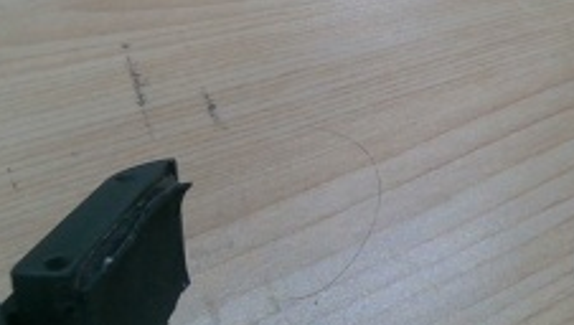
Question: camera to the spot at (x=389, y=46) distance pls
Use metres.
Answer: 0.202 metres.

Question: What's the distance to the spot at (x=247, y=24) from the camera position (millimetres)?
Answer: 207 millimetres.

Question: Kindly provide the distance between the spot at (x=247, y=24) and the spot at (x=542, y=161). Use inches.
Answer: 4.5 inches.

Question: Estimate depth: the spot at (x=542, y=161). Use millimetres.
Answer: 177 millimetres.

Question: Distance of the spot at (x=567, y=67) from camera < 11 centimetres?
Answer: No.

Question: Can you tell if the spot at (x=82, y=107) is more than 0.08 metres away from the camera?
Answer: Yes.

